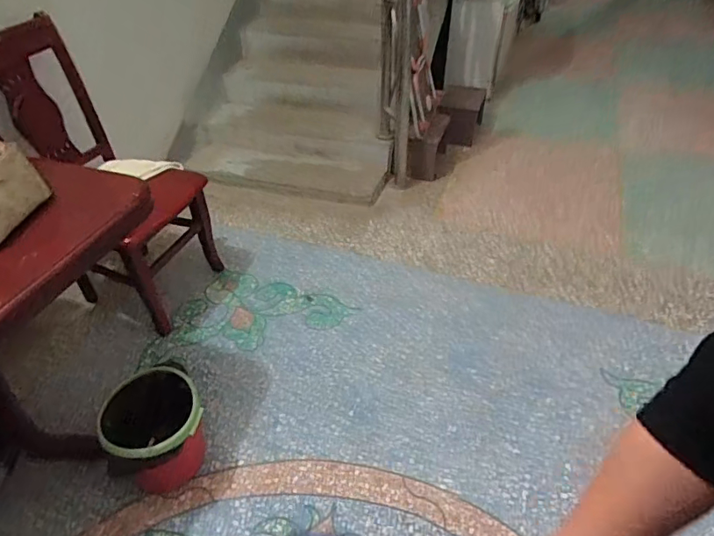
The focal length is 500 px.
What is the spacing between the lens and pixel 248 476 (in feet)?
4.489

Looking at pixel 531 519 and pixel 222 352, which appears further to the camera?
pixel 222 352

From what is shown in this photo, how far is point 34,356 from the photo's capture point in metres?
1.592

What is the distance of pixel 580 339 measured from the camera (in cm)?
177.4

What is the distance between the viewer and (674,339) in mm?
1850

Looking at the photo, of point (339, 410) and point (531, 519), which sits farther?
point (339, 410)

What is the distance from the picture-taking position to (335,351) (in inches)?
66.49

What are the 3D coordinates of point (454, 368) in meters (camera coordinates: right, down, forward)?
(0.308, 0.320, 1.638)

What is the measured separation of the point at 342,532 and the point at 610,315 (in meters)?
1.224

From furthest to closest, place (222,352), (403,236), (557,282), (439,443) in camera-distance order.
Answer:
(403,236), (557,282), (222,352), (439,443)

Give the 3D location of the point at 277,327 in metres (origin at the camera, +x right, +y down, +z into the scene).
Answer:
(-0.283, 0.211, 1.779)

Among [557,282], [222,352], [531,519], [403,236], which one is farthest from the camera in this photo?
[403,236]

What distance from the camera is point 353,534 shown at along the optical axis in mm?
1259

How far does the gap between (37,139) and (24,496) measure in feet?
3.488

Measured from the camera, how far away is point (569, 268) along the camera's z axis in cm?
199.7

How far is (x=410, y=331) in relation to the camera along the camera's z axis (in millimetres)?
1747

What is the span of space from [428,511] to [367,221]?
1.226m

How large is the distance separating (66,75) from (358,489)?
155.1cm

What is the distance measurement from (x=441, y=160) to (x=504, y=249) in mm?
843

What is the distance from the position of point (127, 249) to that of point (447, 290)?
112.3 cm

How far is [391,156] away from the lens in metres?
2.537

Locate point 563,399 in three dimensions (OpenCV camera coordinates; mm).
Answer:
(611, 391, 1557)

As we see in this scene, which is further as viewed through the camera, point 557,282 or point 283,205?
point 283,205
